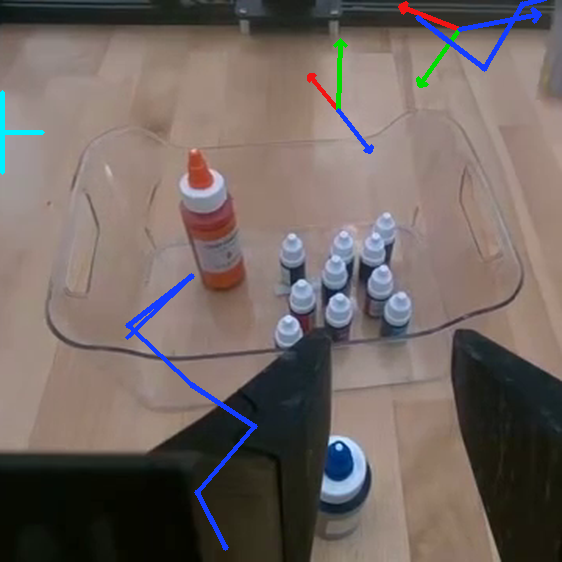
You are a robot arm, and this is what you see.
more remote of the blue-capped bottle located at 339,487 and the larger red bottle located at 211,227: The larger red bottle
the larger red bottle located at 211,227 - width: 3 cm
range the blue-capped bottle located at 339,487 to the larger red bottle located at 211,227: 19 cm
